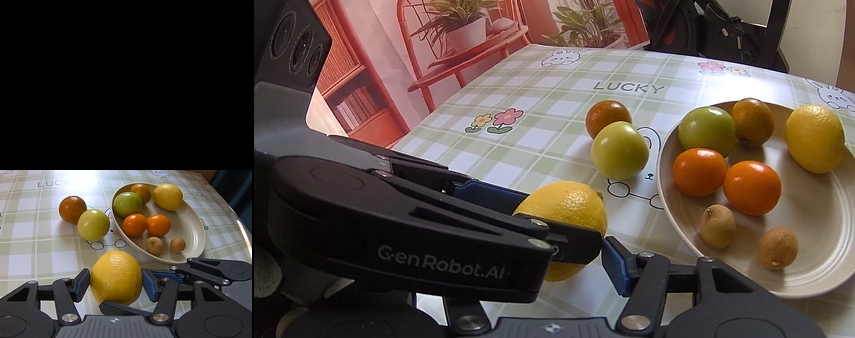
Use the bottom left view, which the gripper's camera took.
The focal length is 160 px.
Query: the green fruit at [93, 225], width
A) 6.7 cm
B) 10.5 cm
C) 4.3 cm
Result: C) 4.3 cm
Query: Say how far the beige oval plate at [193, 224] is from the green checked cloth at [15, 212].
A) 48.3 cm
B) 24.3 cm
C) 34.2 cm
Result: C) 34.2 cm
